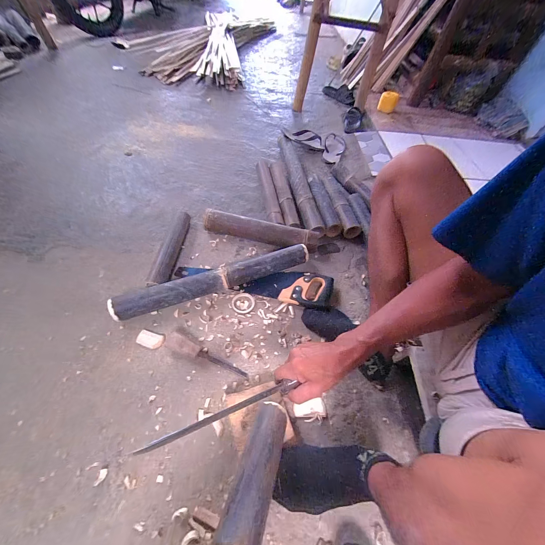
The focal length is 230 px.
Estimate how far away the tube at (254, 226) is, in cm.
76.9
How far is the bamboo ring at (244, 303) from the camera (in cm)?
65.2
